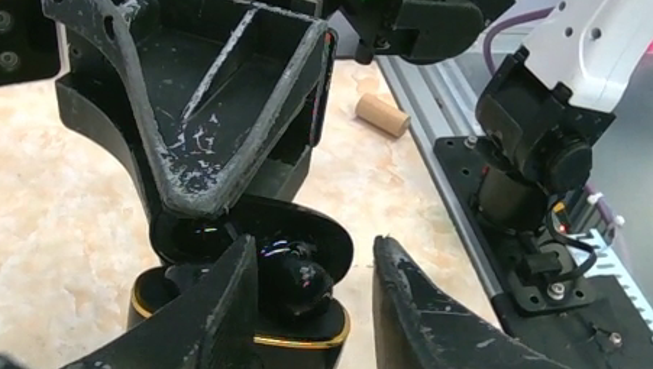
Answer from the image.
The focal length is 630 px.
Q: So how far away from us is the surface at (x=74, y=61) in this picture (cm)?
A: 24 centimetres
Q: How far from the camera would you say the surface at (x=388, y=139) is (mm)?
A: 613 millimetres
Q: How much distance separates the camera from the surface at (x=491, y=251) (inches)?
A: 20 inches
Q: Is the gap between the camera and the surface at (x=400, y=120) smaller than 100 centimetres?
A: Yes
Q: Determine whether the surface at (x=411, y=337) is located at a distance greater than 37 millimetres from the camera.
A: Yes
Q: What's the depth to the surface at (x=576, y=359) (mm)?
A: 461 millimetres
